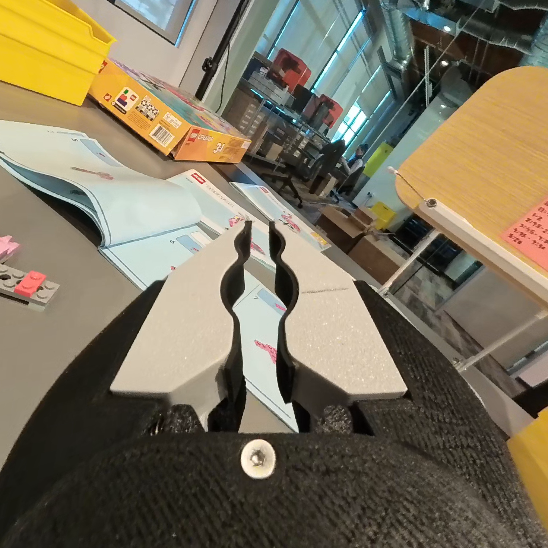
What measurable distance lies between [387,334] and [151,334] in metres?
0.061

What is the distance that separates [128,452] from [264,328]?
218mm

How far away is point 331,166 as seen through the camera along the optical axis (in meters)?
3.646

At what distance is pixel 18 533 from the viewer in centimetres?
4.4

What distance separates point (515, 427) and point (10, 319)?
58.2cm

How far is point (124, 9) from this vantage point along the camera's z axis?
241.5 cm

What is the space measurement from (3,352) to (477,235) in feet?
1.416

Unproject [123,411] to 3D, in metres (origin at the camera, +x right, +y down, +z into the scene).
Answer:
(-0.031, 0.027, 0.062)

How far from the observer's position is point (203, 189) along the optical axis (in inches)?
16.24

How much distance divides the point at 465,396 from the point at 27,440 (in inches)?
3.45

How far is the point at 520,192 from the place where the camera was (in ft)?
1.202

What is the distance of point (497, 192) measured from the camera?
376 millimetres

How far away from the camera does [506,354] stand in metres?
3.639

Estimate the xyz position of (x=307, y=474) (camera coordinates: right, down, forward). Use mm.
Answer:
(5, 32, 51)

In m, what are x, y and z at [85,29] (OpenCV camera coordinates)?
(-0.225, -0.292, 0.324)

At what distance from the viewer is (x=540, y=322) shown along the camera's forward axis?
11.365 feet

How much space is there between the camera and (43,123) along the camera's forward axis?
30.3 centimetres

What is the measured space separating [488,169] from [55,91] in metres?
0.564
